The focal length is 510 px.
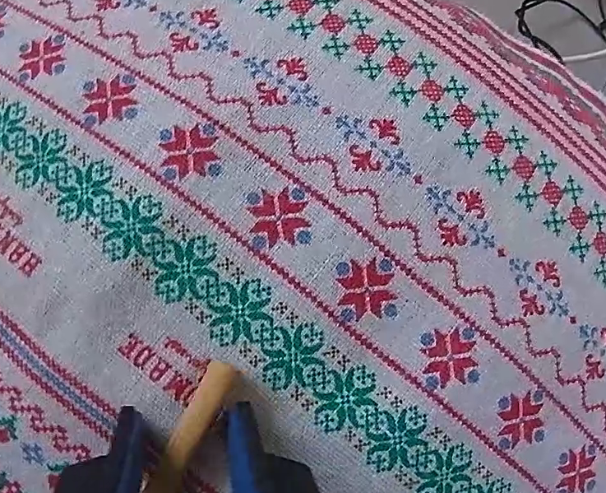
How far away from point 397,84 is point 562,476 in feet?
0.395

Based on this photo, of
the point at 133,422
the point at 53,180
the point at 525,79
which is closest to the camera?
the point at 133,422

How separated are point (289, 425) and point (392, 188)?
6.6 cm

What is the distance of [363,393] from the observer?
4.81 inches

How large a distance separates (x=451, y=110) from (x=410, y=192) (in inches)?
1.12

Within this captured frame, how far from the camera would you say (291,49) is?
0.137m

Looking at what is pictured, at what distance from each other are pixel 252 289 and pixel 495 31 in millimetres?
128

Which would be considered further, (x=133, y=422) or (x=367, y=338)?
(x=367, y=338)

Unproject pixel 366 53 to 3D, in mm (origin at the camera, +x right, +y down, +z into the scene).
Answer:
(20, -55, 139)

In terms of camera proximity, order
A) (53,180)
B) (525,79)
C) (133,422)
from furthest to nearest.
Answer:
(525,79), (53,180), (133,422)

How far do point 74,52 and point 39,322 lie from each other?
0.262 feet

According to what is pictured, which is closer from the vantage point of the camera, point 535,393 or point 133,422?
point 133,422

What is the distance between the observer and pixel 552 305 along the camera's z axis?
13.1 cm

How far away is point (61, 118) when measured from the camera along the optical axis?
0.127 metres

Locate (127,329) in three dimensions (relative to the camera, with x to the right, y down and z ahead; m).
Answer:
(-0.043, 0.021, 0.119)

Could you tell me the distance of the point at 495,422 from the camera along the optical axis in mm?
124

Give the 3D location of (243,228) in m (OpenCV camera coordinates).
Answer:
(-0.015, -0.005, 0.127)

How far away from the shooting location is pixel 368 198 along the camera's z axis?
131 millimetres

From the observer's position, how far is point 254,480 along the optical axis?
0.087m

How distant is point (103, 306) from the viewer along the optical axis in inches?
4.69

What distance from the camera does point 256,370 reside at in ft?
0.397

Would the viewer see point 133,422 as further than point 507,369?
No

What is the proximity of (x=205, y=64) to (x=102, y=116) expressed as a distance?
32 millimetres
